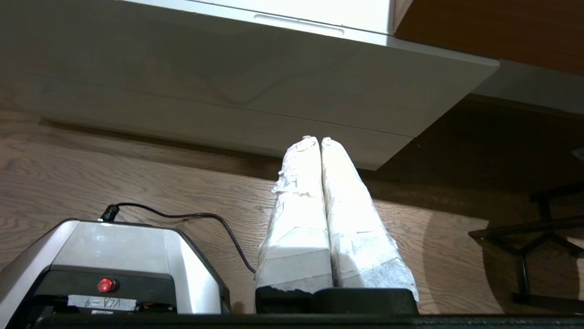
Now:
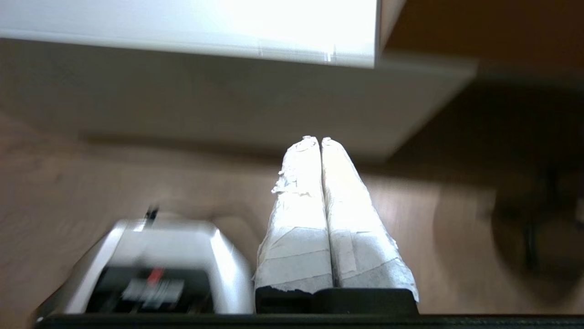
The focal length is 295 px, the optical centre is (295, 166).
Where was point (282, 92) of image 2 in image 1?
[276, 75]
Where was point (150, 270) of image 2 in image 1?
[103, 274]
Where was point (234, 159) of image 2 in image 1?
[215, 158]
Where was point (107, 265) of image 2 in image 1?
[50, 265]
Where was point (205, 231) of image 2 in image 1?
[173, 232]
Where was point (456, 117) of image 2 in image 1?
[450, 133]
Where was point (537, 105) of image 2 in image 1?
[529, 128]
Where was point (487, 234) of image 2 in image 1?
[478, 256]
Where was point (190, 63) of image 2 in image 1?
[172, 26]
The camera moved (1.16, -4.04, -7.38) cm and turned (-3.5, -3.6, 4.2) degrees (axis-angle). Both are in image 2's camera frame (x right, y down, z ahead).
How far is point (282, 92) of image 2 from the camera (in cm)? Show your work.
In image 1: (276, 75)
Lens distortion: small
Corrected for the turn = (276, 75) rotated by (3.5, 3.6, -4.2) degrees = (287, 56)
Shift in y = 56 − 92 = -36 px
Pixels from centre = 56 − 166 = -110 px
Depth = (focal length × move down − pixels from centre × move ahead) ÷ shift = (295 × (-4.04) − (-110) × (-7.38)) ÷ (-36) = (-1191.8 − 811.8) ÷ (-36) = -2003.6 ÷ (-36) = 55.7 cm
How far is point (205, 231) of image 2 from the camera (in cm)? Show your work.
In image 1: (173, 232)
Lens distortion: small
Corrected for the turn = (173, 232) rotated by (3.5, 3.6, -4.2) degrees = (200, 220)
Shift in y = 220 − 231 = -11 px
Pixels from centre = 220 − 166 = 54 px
Depth = (focal length × move down − pixels from centre × move ahead) ÷ shift = (295 × (-4.04) − 54 × (-7.38)) ÷ (-11) = (-1191.8 − (-398.52)) ÷ (-11) = -793.28 ÷ (-11) = 72.1 cm
